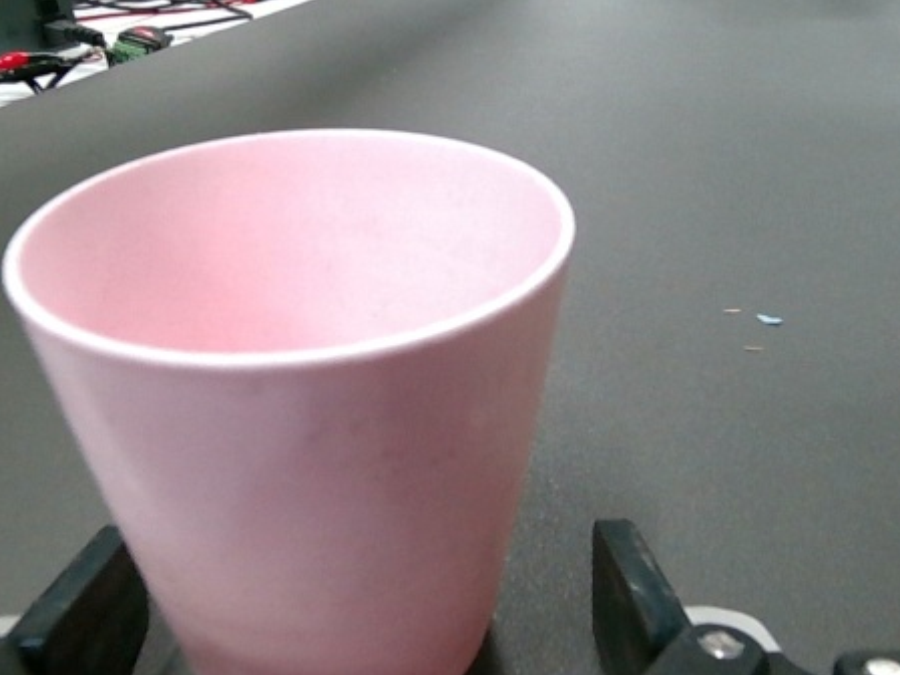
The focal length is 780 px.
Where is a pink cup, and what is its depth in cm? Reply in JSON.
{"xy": [298, 424], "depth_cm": 8.1}
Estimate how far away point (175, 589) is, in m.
0.107
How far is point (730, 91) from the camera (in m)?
0.480
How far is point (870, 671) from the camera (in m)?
0.098
